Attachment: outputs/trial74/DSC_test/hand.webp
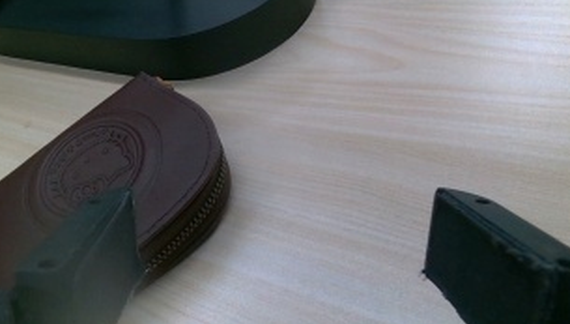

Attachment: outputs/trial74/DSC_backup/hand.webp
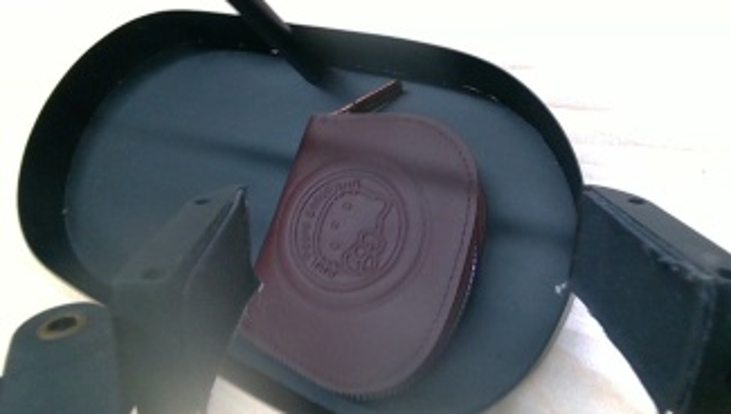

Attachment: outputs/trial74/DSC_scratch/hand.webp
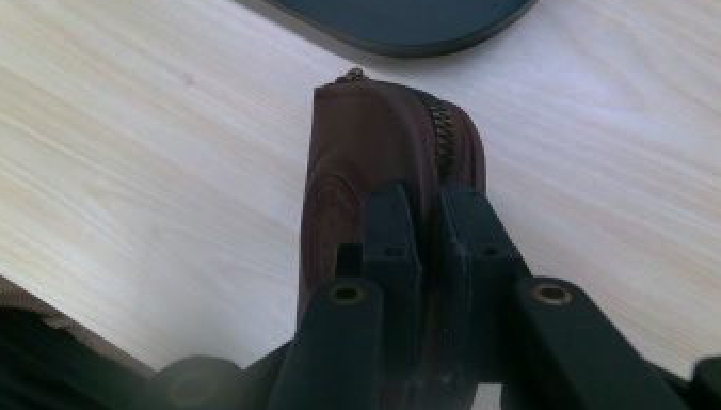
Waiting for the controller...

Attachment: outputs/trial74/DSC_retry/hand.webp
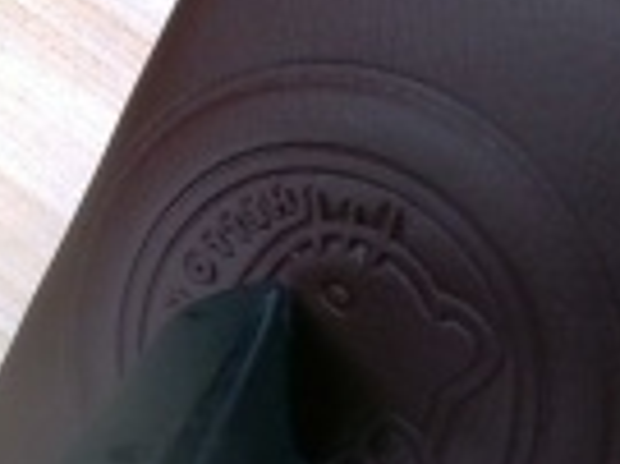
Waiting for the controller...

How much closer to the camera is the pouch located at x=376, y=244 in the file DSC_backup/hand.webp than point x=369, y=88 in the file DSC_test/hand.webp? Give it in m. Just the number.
0.030
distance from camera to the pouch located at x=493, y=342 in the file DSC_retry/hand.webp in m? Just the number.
0.084
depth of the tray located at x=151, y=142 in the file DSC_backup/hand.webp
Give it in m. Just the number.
0.279
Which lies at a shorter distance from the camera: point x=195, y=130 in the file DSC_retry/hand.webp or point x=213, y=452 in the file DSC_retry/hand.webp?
point x=213, y=452 in the file DSC_retry/hand.webp
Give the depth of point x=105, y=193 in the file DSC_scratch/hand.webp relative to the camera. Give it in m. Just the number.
0.254
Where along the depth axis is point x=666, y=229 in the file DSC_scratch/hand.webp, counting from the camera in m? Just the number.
0.207
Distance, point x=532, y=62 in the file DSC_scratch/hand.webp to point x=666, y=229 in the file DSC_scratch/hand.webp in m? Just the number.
0.099
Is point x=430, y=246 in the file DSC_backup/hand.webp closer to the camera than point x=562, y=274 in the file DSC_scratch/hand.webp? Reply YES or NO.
YES.
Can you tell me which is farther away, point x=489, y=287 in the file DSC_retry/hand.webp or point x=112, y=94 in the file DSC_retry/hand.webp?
point x=112, y=94 in the file DSC_retry/hand.webp
